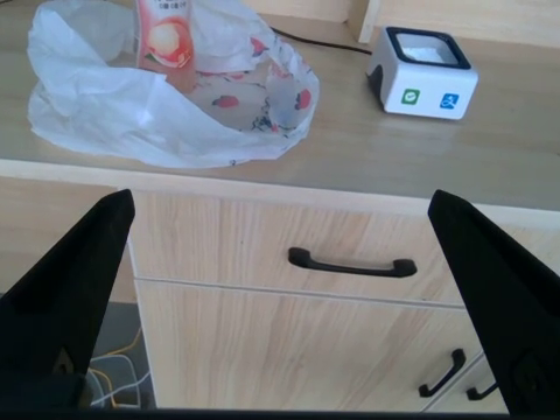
<question>Depth to the spot at pixel x=267, y=183, please. Measure in cm. Round it. Just the number.</question>
<answer>32</answer>
<question>Depth to the drawers at x=233, y=250, please. Measure in cm. Round it. Just the number.</question>
<answer>36</answer>
<question>Depth to the spot at pixel x=154, y=92, please. Measure in cm. Round it. Just the number.</question>
<answer>26</answer>
